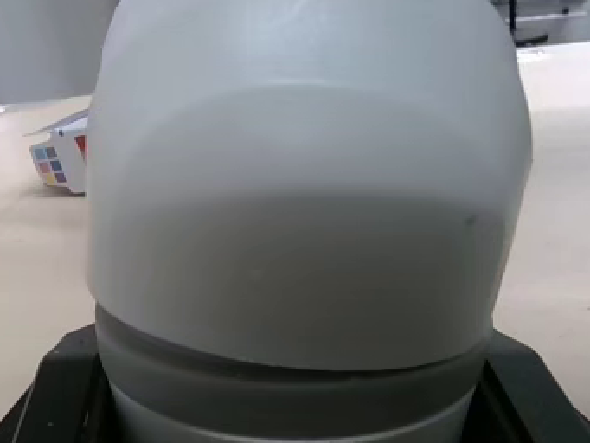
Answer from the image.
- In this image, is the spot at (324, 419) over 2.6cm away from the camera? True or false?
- true
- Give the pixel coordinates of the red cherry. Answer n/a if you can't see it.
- n/a
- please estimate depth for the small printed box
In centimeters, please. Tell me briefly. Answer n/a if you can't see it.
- Maybe 35.4cm.
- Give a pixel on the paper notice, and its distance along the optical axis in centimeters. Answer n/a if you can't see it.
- n/a
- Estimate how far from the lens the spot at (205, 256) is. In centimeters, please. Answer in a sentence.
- The depth is 5.8cm.
